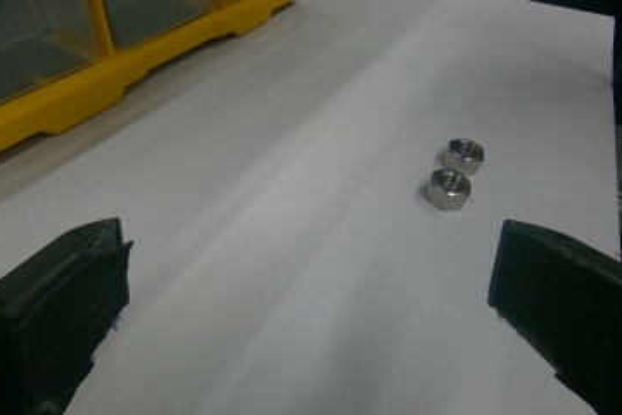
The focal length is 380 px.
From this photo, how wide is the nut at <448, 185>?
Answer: Measured across, the nut at <448, 185> comes to 0.021 metres.
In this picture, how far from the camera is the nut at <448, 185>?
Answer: The depth of the nut at <448, 185> is 0.207 metres.
